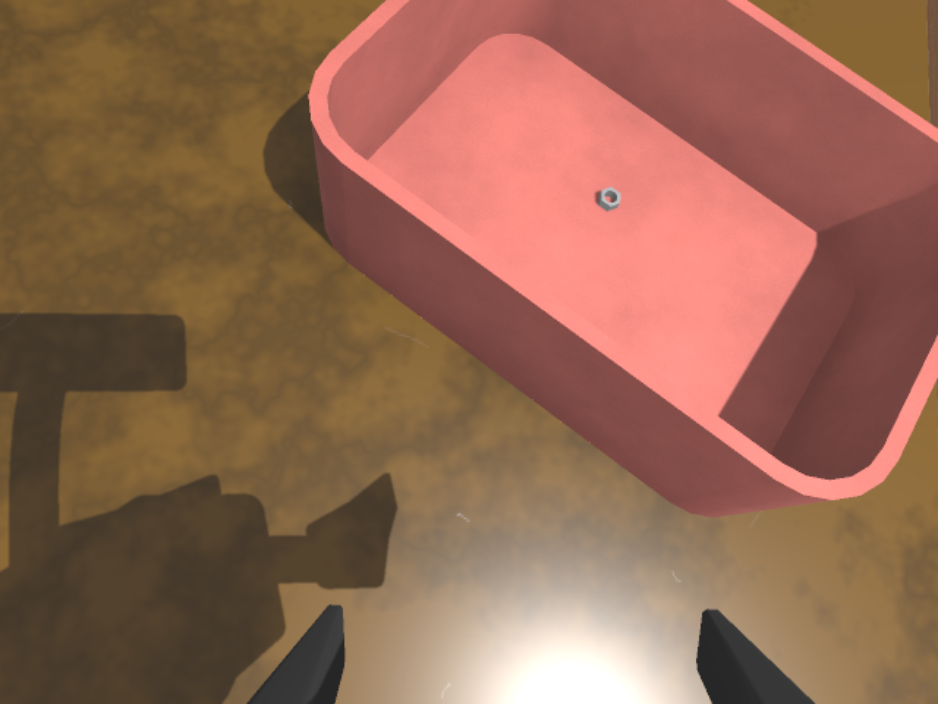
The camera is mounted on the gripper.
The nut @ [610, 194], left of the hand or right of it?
Right
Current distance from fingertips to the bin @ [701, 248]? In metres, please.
0.259 metres
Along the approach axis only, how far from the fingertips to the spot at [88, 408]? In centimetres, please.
15.3 centimetres
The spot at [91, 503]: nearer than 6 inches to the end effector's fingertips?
No
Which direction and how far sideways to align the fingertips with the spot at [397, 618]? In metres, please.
0.038 metres to the left
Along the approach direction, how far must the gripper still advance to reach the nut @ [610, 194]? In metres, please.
0.240 metres
